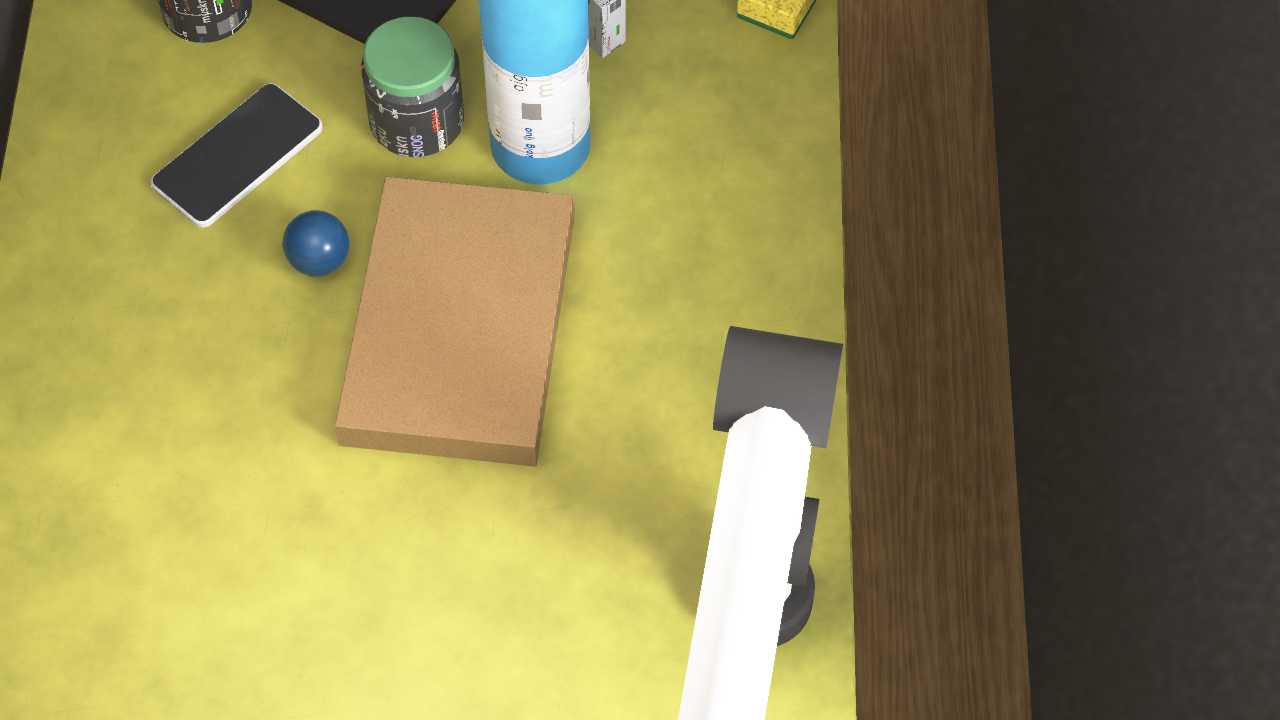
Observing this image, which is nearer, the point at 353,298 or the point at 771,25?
the point at 353,298

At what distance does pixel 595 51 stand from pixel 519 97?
0.648 feet

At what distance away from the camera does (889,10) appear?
3185mm

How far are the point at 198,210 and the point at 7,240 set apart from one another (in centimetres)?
16.5

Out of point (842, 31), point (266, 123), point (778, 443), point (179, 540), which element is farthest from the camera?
point (842, 31)

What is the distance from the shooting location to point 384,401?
1965 millimetres

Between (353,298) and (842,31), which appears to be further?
(842,31)

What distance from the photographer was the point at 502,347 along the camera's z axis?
1991 mm

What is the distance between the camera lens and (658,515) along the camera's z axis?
1.954 meters

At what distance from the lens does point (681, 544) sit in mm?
1941

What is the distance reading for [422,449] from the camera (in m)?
1.971

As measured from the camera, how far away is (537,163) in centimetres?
208.7

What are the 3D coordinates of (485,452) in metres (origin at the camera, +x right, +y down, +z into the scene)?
(-0.125, 0.075, 1.963)

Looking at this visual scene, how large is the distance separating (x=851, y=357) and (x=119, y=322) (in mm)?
1119

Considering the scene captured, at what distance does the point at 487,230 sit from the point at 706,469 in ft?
0.916

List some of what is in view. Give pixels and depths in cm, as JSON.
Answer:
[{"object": "jar", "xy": [412, 87], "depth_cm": 204.0}, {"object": "phone", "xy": [236, 155], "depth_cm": 211.7}]

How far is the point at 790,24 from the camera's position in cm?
217.7

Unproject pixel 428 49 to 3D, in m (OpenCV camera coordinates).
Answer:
(-0.179, -0.263, 2.059)
